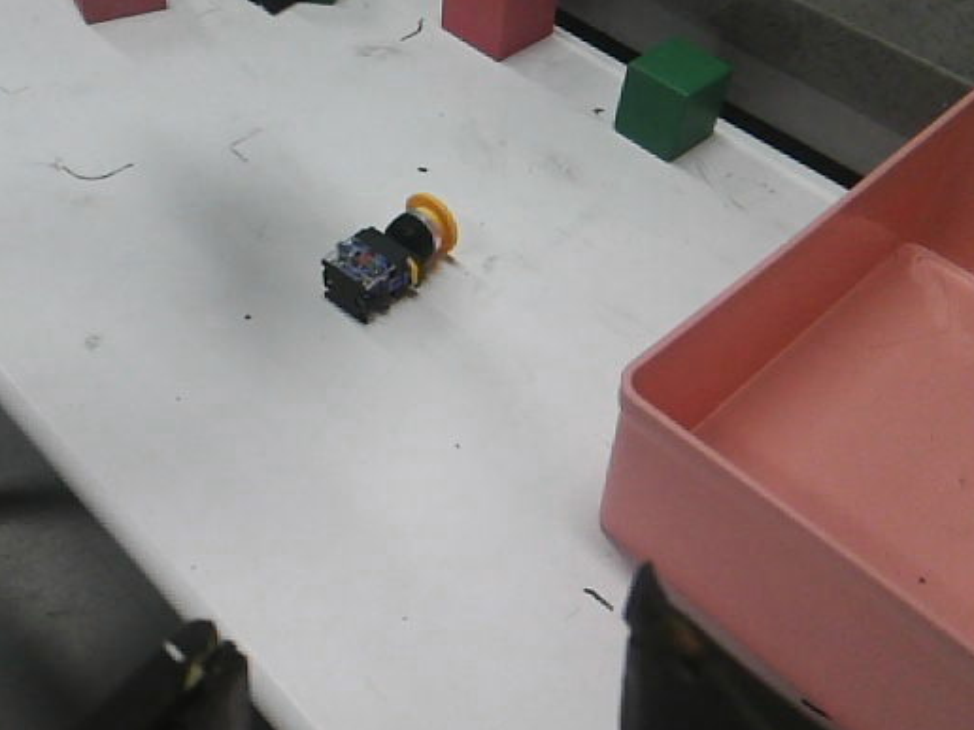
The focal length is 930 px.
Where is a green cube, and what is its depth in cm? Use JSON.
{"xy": [674, 85], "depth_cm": 57.0}
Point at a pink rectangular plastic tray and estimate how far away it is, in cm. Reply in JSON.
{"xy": [814, 481], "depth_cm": 45.1}
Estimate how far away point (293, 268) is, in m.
0.532
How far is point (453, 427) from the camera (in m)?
0.469
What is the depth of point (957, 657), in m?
0.303
